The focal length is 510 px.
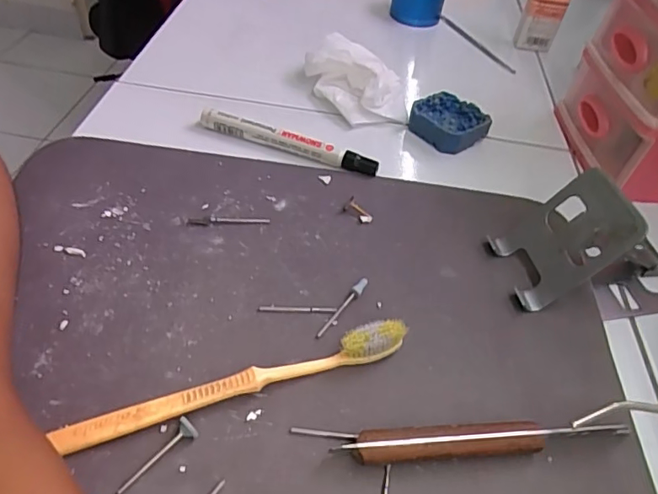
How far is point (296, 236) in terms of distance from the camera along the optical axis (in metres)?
0.33

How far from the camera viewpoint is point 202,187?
35.3 cm

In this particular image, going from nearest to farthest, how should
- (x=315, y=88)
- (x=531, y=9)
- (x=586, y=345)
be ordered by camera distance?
(x=586, y=345)
(x=315, y=88)
(x=531, y=9)

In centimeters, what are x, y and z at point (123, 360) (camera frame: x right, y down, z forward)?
(-10.5, 5.8, 26.2)

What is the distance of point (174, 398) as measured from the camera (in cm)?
24.0

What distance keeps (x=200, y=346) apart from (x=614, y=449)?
218 mm

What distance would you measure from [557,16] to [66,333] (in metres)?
0.54

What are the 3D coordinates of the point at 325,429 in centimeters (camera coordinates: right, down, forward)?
(-0.2, 8.8, 24.7)

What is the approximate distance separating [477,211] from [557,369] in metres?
0.13

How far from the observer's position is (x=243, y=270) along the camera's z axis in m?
0.31

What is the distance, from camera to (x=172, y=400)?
239mm

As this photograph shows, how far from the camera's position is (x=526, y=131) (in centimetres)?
45.9

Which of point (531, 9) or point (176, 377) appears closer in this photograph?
point (176, 377)

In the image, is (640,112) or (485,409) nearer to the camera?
(485,409)

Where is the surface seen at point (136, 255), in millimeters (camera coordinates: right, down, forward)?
(-117, 5, 310)

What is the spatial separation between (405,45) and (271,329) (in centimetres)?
45.2

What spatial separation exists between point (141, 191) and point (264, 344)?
146mm

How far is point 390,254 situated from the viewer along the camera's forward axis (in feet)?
1.08

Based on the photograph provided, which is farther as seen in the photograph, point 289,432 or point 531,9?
point 531,9

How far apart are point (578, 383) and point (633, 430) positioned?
33mm

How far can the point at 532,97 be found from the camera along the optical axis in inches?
19.05

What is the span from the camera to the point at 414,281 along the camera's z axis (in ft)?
1.03

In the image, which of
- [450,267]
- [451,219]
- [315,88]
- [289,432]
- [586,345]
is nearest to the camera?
[289,432]
